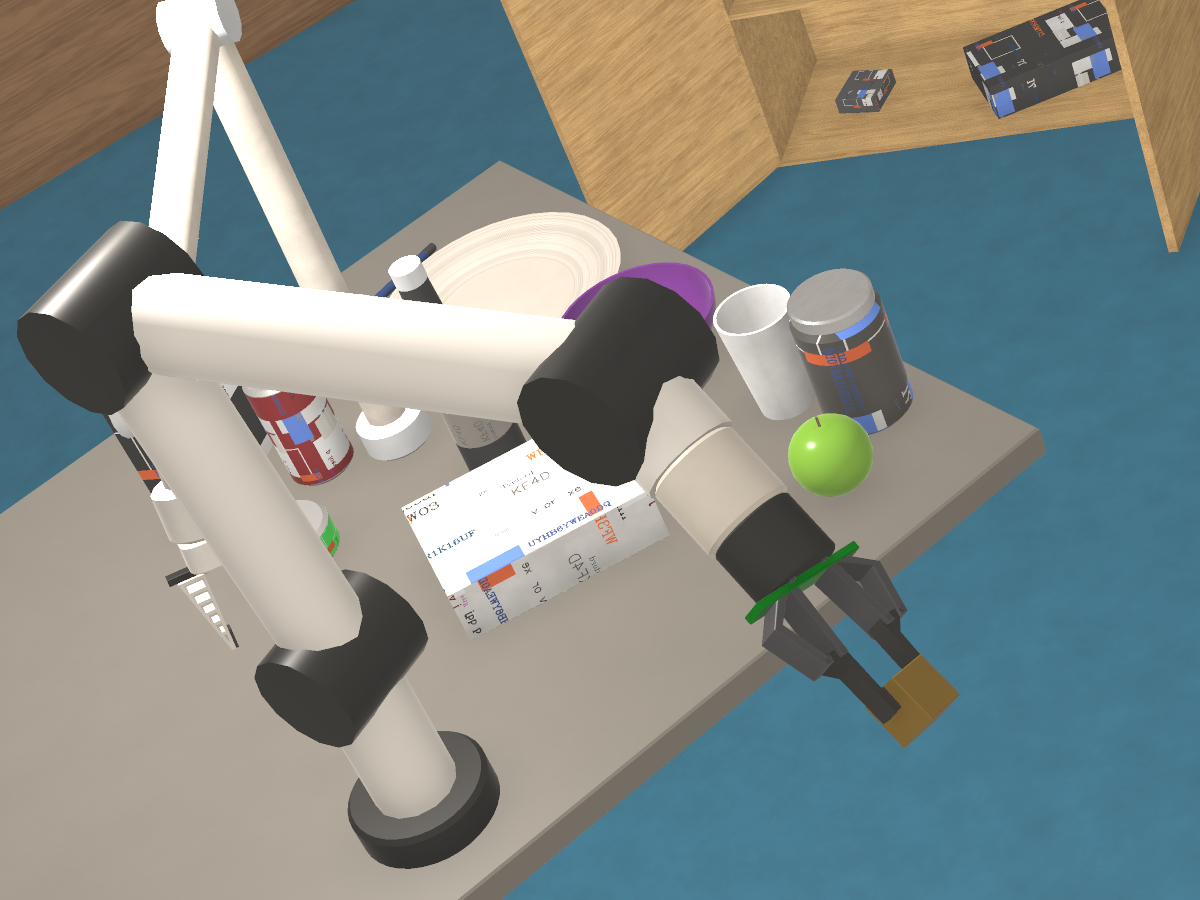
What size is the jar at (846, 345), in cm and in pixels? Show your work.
Actual span ≈ 14.7 cm
Edges: (819, 273), (879, 431)
Apparent span = √((879 − 819)² + (431 − 273)²) = 169 px
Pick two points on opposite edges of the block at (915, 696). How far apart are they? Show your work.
Actual span ≈ 4.7 cm
Edges: (885, 727), (939, 673)
Apparent span = √((939 − 885)² + (727 − 673)²) = 76 px
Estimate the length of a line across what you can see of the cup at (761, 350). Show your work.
Actual span ≈ 12.1 cm
Edges: (746, 287), (778, 419)
Apparent span = √((778 − 746)² + (419 − 287)²) = 136 px
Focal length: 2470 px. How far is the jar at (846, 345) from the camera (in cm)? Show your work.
Depth = focal length × actual span ÷ apparent span = 2470 × 14.7 ÷ 169 = 214.8 cm
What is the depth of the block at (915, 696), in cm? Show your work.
Depth = focal length × actual span ÷ apparent span = 2470 × 4.7 ÷ 76 = 152.8 cm
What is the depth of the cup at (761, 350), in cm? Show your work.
Depth = focal length × actual span ÷ apparent span = 2470 × 12.1 ÷ 136 = 219.8 cm
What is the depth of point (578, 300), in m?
2.37
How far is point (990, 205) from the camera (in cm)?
369.9
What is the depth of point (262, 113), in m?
2.18
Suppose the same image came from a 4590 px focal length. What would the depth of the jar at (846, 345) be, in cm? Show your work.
Depth = focal length × actual span ÷ apparent span = 4590 × 14.7 ÷ 169 = 399.2 cm
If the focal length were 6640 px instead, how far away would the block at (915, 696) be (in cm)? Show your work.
Depth = focal length × actual span ÷ apparent span = 6640 × 4.7 ÷ 76 = 410.6 cm
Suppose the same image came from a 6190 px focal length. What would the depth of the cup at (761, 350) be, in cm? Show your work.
Depth = focal length × actual span ÷ apparent span = 6190 × 12.1 ÷ 136 = 550.7 cm
